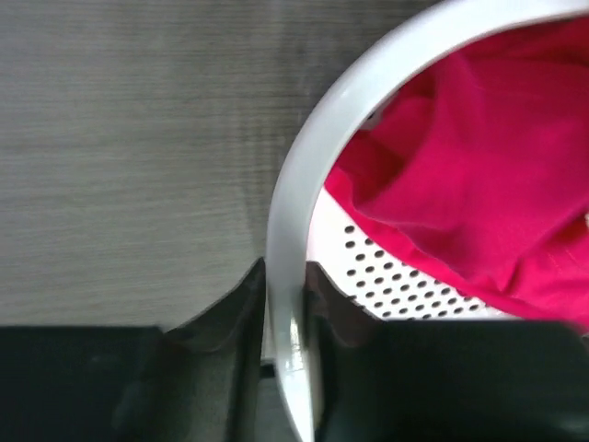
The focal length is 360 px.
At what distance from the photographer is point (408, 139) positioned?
0.158 meters

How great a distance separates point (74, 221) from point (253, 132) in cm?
10.4

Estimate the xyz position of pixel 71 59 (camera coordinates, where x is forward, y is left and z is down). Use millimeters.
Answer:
(149, 93, -68)

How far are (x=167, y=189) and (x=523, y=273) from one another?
0.185 metres

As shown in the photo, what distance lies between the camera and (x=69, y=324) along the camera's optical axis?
0.217 meters

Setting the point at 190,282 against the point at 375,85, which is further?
the point at 190,282

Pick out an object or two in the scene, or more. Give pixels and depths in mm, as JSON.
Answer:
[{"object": "white lattice basket", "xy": [308, 175], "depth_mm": 110}, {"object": "grey wood-grain table", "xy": [120, 138], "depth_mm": 168}, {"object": "crimson-pink t-shirt", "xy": [479, 166], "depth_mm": 149}]

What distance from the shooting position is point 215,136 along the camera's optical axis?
174 mm

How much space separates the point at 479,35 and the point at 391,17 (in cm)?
7.0

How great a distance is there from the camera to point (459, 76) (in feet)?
0.466

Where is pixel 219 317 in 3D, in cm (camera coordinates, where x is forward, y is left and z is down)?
(8.6, 1.8, 2.2)

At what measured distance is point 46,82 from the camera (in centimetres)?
15.2

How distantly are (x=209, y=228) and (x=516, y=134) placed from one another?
5.98 inches

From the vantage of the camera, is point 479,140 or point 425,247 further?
point 425,247

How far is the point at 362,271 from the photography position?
0.222 metres

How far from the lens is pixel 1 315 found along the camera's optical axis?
0.678ft

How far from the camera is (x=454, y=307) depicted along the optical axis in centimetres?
25.0

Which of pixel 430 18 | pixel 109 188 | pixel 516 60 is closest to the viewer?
pixel 430 18
